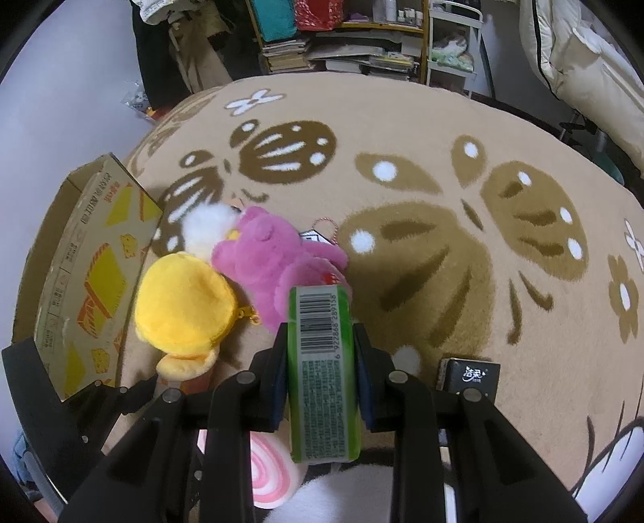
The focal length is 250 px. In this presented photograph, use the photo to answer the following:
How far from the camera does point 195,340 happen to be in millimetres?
133

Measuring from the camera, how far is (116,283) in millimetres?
192

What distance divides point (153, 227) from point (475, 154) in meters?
0.39

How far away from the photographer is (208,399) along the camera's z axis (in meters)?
0.07

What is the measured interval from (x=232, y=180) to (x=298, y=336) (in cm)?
22.6

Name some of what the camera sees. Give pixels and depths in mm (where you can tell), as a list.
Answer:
- rug [442, 201]: 212 mm
- small black tissue pack [471, 376]: 137 mm
- cardboard box [88, 262]
- green tissue pack [322, 362]: 92 mm

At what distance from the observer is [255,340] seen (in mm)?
189

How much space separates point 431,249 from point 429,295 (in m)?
0.04

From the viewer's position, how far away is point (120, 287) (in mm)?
198

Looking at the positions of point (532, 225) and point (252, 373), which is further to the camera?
point (532, 225)

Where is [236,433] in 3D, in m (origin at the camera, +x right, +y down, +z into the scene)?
(-0.023, 0.045, 0.053)

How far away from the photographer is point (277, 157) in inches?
10.35

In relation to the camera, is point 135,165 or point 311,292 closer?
point 311,292

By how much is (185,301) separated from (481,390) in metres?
0.21

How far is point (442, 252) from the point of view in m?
0.19

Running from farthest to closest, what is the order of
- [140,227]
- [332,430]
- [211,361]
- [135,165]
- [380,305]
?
[135,165] > [140,227] > [380,305] > [211,361] > [332,430]

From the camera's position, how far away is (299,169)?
250 millimetres

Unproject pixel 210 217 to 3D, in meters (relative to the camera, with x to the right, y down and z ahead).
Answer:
(-0.090, -0.040, 0.184)
